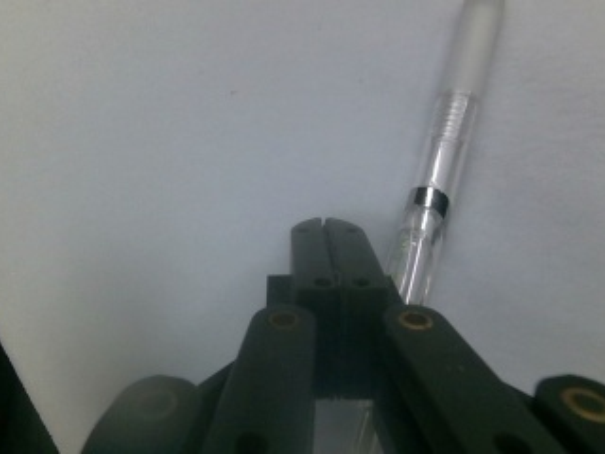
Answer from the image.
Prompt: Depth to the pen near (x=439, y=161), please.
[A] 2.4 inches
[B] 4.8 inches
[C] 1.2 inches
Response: B

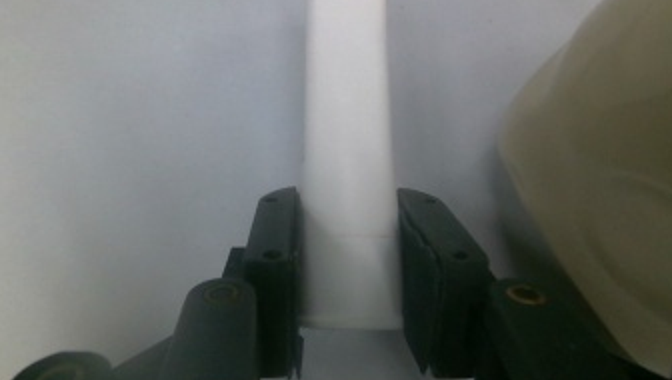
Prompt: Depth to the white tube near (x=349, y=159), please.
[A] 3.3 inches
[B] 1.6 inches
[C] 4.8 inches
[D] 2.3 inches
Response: A

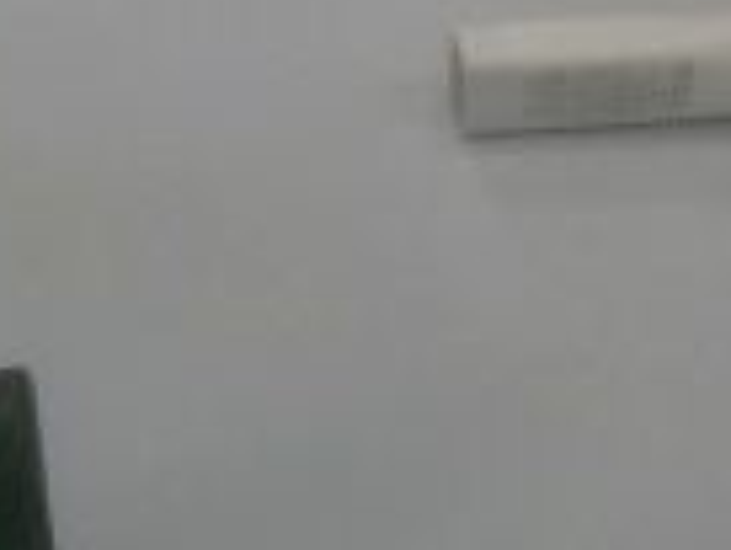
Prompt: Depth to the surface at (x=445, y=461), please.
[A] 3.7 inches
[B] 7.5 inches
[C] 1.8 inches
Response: B

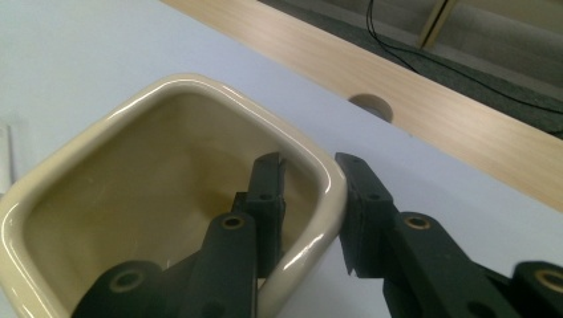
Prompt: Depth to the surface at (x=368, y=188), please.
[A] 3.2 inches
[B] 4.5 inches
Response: A

